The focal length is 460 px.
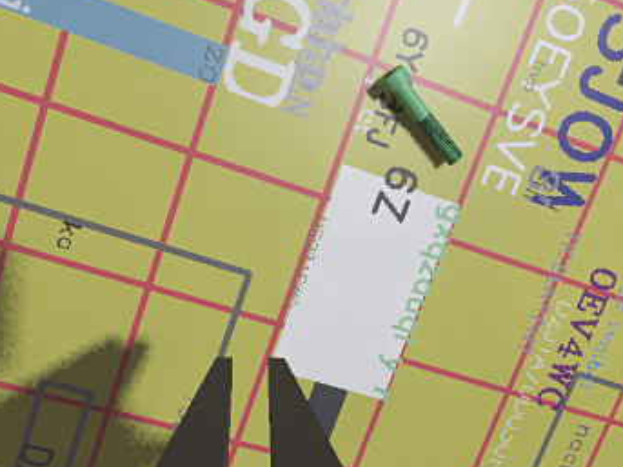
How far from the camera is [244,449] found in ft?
0.55

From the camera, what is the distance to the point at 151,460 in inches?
6.29

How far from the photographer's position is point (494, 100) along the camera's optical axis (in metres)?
0.17

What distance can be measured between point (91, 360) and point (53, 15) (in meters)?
0.11

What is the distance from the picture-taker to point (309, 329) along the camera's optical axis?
165 millimetres

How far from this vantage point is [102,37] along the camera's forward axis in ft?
0.43

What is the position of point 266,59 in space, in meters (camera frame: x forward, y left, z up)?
(0.145, 0.016, 0.056)

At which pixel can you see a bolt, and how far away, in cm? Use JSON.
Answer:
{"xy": [420, 113], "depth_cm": 15.3}

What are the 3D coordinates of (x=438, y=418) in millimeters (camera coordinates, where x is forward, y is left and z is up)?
(184, -46, -70)

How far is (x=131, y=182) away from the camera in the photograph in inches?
5.57

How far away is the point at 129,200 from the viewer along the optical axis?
0.14 m

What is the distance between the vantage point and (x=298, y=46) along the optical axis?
0.15 m
